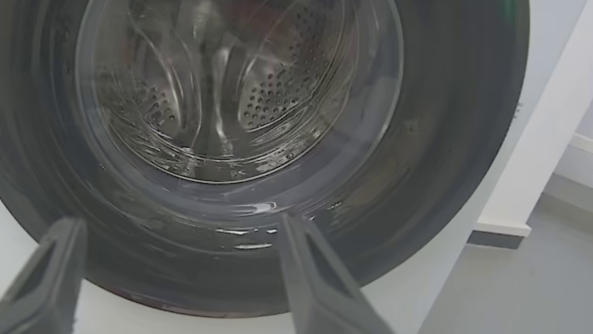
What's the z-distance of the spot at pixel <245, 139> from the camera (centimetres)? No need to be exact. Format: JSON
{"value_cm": 53}
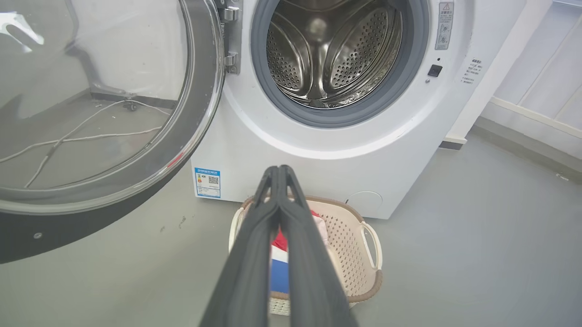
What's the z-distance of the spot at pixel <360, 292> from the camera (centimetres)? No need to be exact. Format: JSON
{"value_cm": 45}
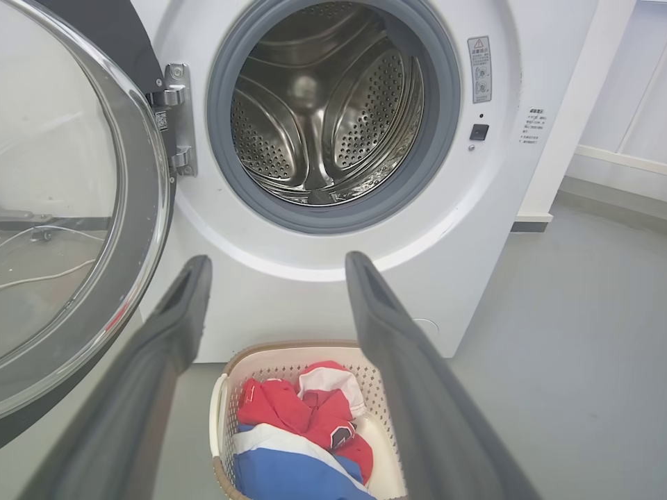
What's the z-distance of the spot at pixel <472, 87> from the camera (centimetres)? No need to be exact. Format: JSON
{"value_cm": 46}
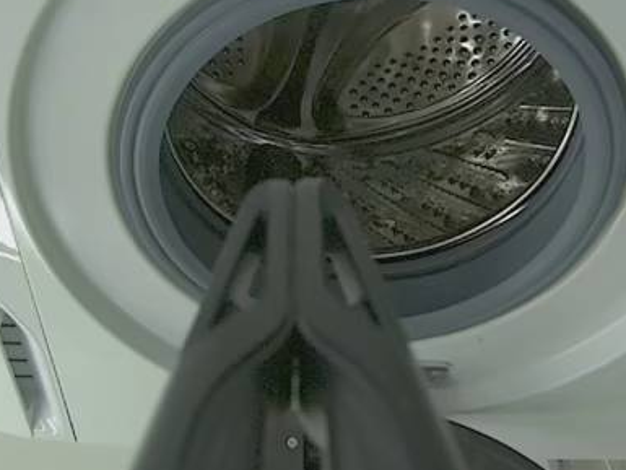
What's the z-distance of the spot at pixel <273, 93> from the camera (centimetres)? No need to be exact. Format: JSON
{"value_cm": 88}
